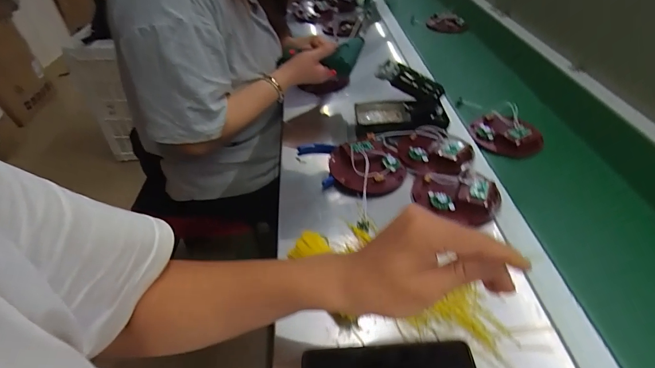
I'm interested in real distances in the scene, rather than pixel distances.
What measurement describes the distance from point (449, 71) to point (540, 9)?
0.268 m

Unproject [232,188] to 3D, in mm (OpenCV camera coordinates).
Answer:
(-208, 9, 777)

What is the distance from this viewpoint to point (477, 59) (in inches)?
41.35

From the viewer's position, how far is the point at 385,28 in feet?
4.797

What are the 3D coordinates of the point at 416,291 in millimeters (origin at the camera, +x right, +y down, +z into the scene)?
(64, 78, 260)

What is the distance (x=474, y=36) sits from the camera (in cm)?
99.8

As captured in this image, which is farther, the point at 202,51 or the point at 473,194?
the point at 202,51

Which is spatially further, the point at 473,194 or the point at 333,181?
the point at 333,181

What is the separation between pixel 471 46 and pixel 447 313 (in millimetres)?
877

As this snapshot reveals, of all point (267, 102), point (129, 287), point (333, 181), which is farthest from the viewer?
point (267, 102)

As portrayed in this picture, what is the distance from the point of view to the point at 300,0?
124.6cm

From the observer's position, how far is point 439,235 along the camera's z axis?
0.262m

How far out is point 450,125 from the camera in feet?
2.046

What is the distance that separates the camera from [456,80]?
113.3cm

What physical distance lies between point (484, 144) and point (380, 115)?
0.190 meters

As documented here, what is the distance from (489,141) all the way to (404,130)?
0.481 feet

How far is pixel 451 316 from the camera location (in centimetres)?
38.5

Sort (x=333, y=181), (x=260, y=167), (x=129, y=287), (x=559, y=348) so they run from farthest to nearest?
1. (x=260, y=167)
2. (x=333, y=181)
3. (x=559, y=348)
4. (x=129, y=287)

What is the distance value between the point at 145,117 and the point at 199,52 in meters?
0.146

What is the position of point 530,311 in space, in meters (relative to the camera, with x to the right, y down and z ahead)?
(0.219, 0.138, 0.389)

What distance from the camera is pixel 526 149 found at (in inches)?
23.88

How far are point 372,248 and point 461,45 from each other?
3.081ft

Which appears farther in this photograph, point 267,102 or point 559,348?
point 267,102
